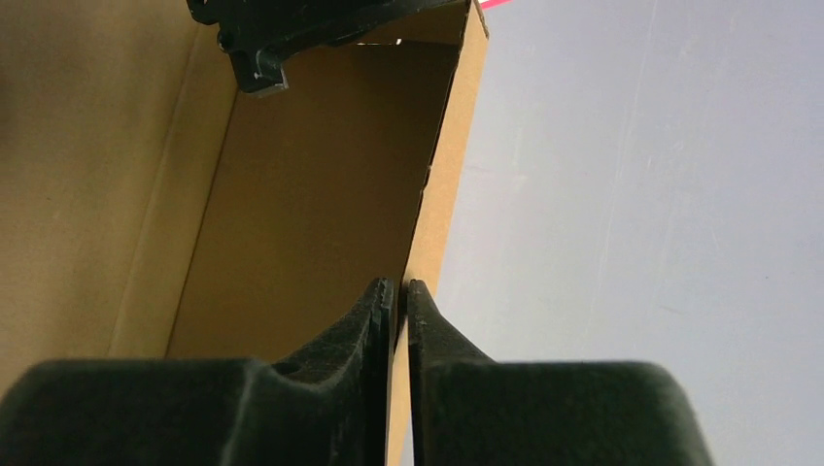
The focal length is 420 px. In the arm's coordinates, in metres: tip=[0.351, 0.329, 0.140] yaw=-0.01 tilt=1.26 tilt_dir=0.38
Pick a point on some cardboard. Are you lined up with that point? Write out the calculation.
Cardboard: pixel (213, 208)
Going straight down, the gripper lands at: (175, 243)
Offset right in the image ≈ 0.019 m
Offset up in the image ≈ 0.009 m
Image right, in the arm's axes = (cos(yaw), sin(yaw)) = (cos(-0.01), sin(-0.01)) = (1.000, -0.010)
Image up, in the arm's axes = (-sin(yaw), cos(yaw)) = (0.010, 1.000)
Move = offset right * image right + offset up * image up = 0.019 * (1.000, -0.010) + 0.009 * (0.010, 1.000) = (0.019, 0.009) m
Goal = tip + move = (0.351, 0.329) + (0.019, 0.009) = (0.370, 0.338) m
Length of the move = sqrt(0.019^2 + 0.009^2) = 0.021 m
Lined up (within 0.02 m)? 0.021 >= 0.02, so no
